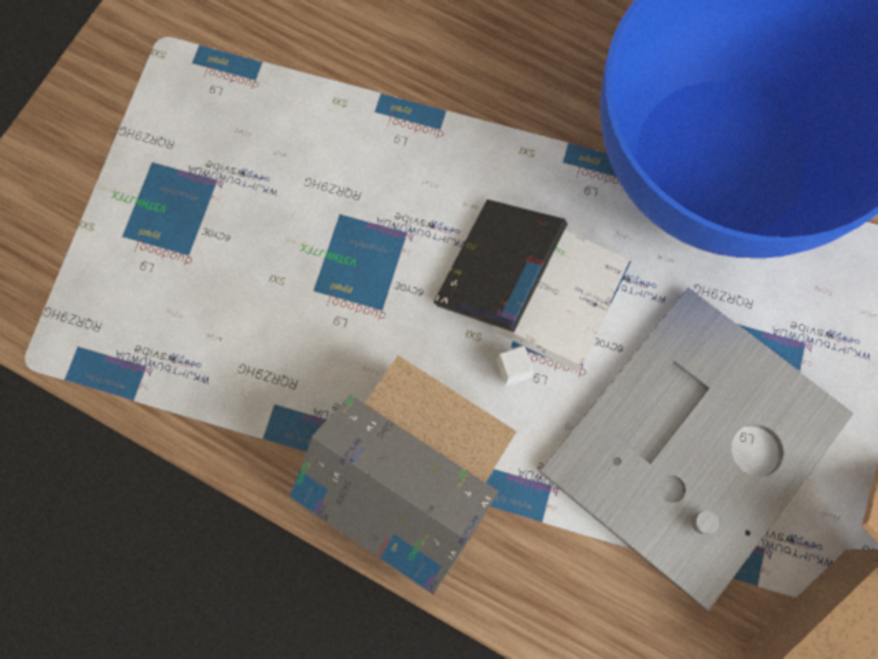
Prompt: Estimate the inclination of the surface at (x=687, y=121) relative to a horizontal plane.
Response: 0 deg.

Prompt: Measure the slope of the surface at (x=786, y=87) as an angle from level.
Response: 51 deg.

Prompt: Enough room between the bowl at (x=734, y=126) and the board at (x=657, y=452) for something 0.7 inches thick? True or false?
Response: True.

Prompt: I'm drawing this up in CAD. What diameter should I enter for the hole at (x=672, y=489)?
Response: 0.8 inches.

